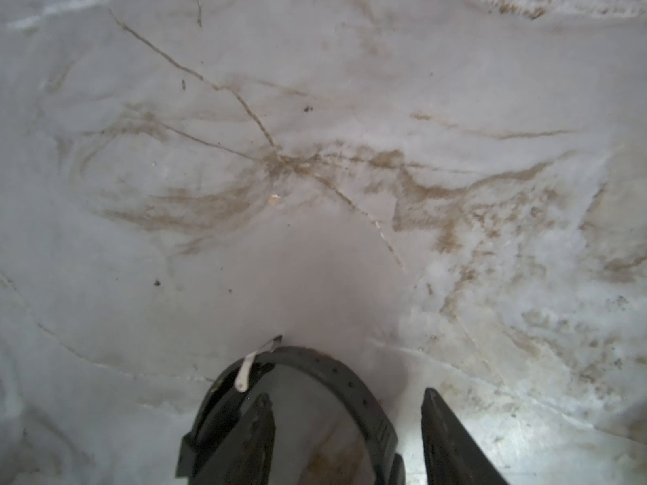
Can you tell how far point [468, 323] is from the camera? roughly 10.0 cm
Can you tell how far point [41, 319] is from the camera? roughly 13.8 cm
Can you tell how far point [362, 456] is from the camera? roughly 10.4 cm
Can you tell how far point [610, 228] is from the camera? roughly 9.2 cm
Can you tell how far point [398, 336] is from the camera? roughly 10.5 cm
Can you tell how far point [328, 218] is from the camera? roughly 11.3 cm
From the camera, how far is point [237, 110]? roughly 12.3 cm
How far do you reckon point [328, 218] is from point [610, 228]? roughly 10.4 cm
